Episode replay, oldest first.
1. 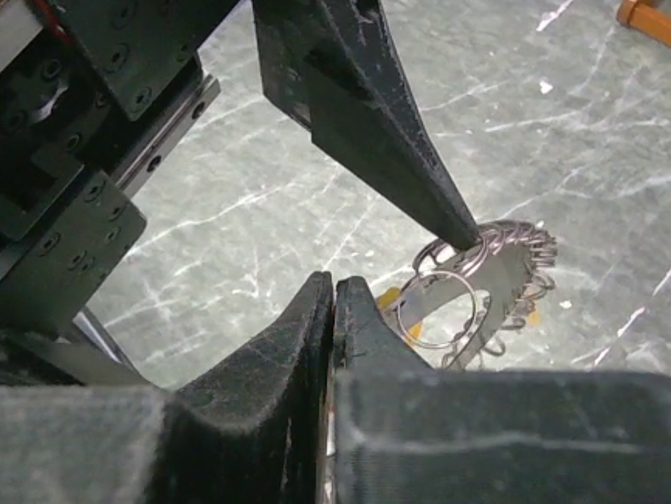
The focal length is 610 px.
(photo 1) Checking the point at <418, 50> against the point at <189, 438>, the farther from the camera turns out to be the point at <418, 50>.
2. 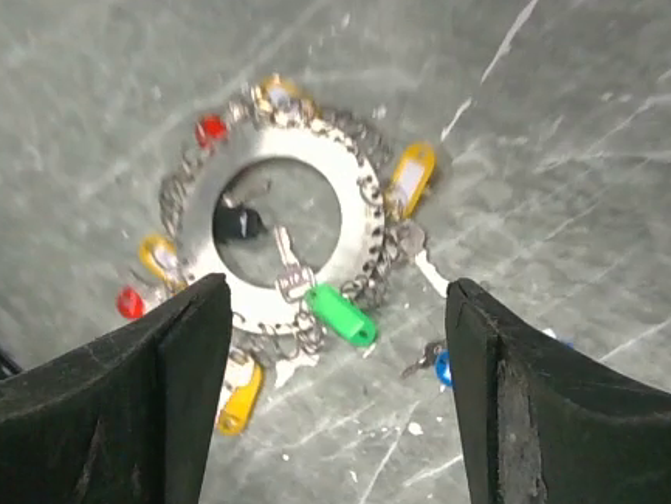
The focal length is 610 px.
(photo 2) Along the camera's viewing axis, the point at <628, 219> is three hundred forty-two millimetres out.
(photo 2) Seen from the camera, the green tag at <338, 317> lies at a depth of three hundred sixty-eight millimetres.
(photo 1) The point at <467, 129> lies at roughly five hundred forty-six millimetres from the camera.
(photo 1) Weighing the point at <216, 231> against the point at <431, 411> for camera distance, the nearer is the point at <431, 411>.
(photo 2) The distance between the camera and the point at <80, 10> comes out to four hundred sixty-one millimetres.
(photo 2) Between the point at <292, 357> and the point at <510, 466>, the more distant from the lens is the point at <292, 357>.
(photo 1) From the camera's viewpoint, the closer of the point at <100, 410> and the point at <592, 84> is the point at <100, 410>.
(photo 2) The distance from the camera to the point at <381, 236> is three hundred seventy-seven millimetres.
